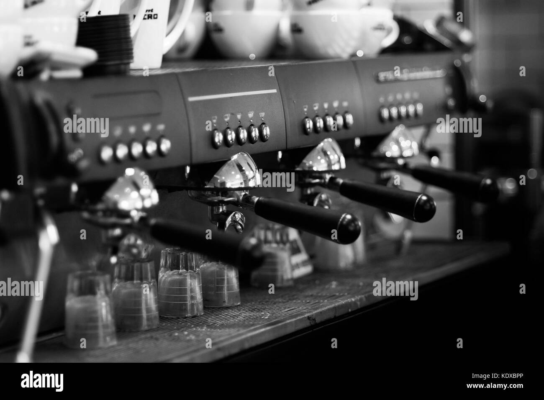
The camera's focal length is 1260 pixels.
- nearer item, the white coffee cup at (245, 32) vs the portafilter at (268, 208): The portafilter.
- spatial distance the shot glass at (89, 311) to the white coffee cup at (245, 32): 0.5 m.
- camera range to the row of push button at (135, 150): 1.3 m.
